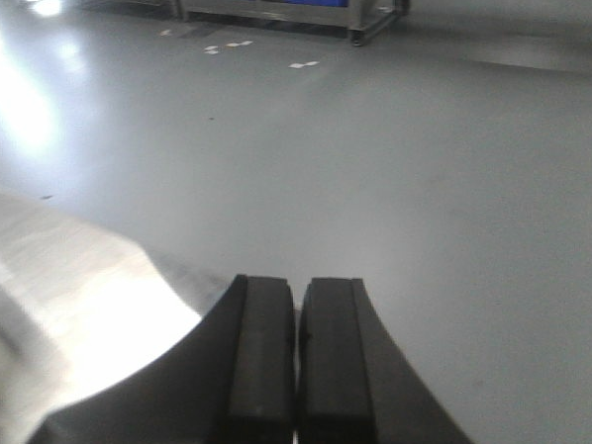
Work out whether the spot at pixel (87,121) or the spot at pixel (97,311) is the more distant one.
spot at pixel (87,121)
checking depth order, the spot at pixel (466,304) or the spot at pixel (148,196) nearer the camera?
spot at pixel (466,304)
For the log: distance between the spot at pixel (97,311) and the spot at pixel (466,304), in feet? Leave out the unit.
3.5
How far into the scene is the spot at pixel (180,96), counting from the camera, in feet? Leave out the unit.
7.8
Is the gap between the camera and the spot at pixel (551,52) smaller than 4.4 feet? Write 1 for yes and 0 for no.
0
